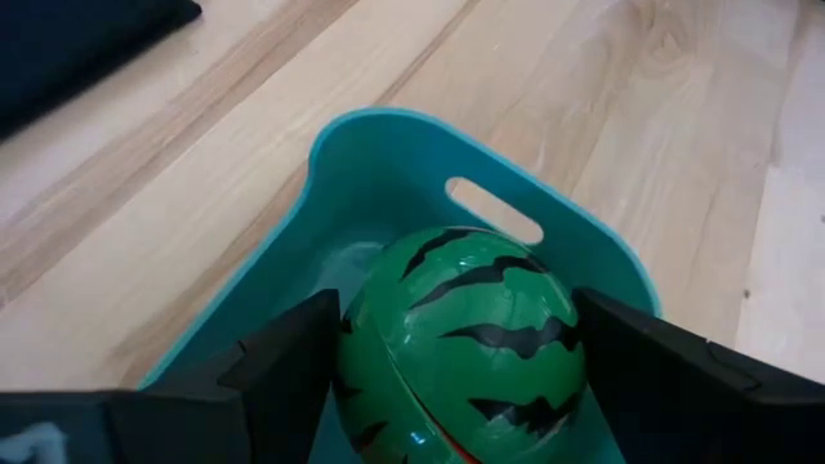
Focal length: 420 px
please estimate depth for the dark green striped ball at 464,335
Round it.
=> 0.08m
